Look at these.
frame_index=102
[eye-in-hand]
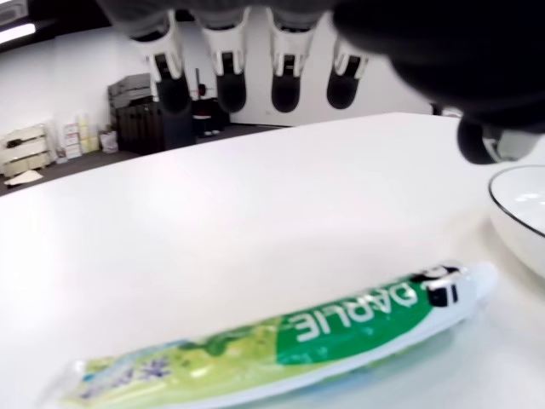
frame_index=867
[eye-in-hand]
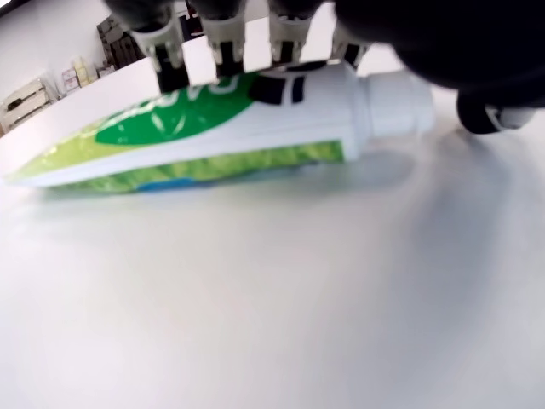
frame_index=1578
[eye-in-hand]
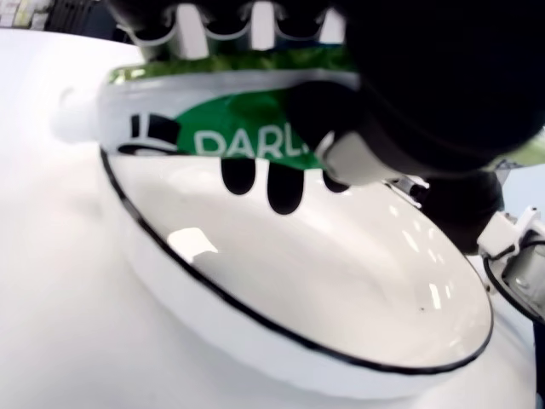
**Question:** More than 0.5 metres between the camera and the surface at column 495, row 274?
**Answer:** no

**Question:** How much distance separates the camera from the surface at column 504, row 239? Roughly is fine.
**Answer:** 0.2 metres

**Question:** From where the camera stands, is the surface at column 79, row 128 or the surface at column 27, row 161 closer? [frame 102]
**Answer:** the surface at column 27, row 161

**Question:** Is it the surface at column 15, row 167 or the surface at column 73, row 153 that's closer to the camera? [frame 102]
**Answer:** the surface at column 15, row 167

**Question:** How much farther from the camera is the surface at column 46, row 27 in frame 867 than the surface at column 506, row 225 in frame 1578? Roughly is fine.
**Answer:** 3.6 metres

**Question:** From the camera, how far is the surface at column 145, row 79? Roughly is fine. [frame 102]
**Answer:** 4.2 metres

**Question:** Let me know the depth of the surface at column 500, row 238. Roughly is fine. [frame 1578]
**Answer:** 0.2 metres

